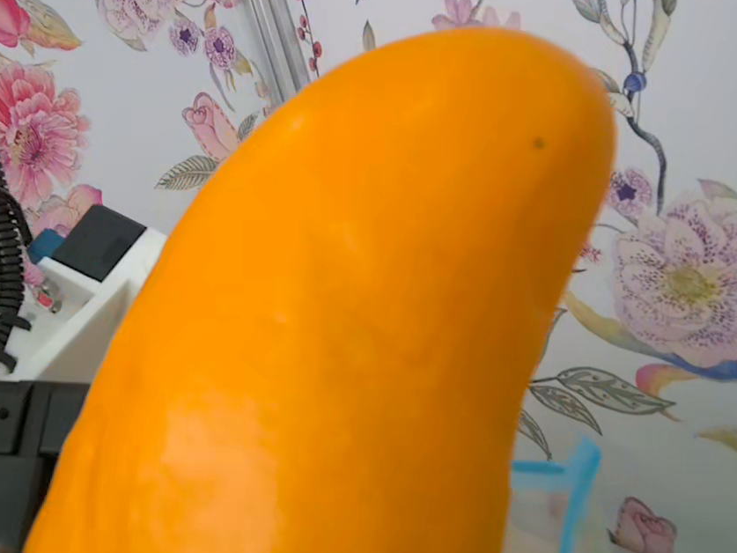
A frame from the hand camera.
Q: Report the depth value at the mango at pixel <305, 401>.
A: 0.069 m.
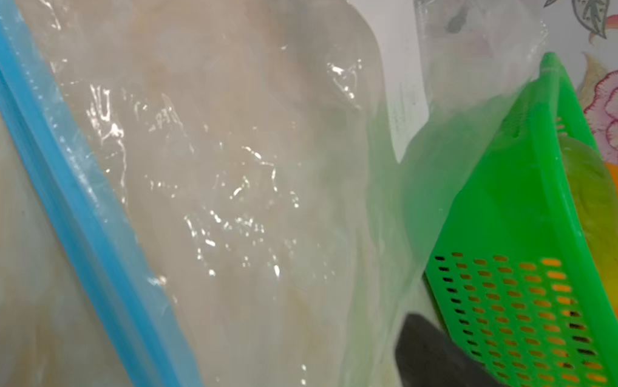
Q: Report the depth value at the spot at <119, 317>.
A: 0.132 m.
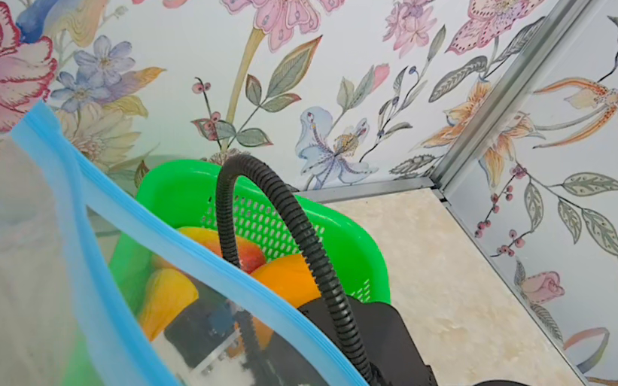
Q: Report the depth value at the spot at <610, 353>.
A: 0.761 m.
